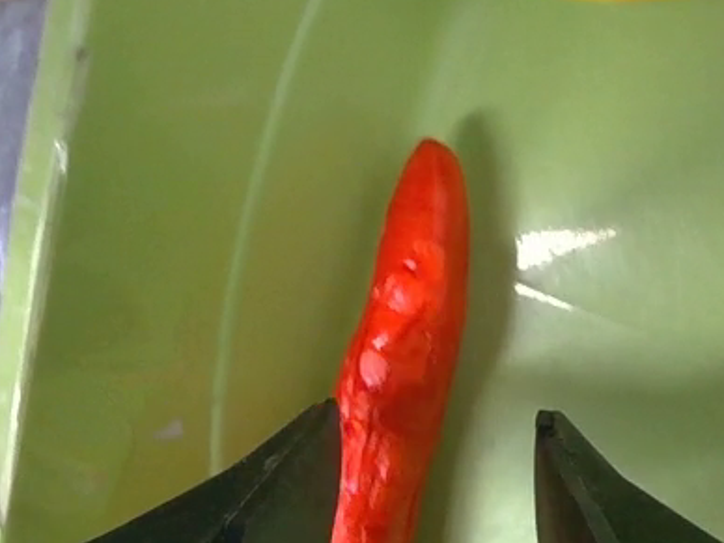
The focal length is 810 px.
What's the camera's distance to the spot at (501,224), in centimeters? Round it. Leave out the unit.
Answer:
17
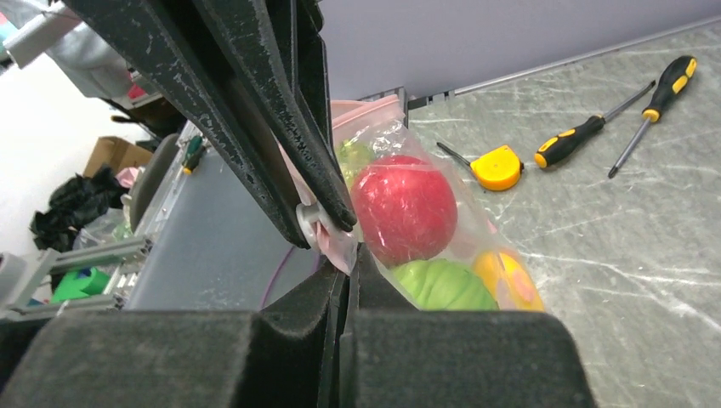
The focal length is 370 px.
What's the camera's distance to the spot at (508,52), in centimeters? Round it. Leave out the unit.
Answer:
63
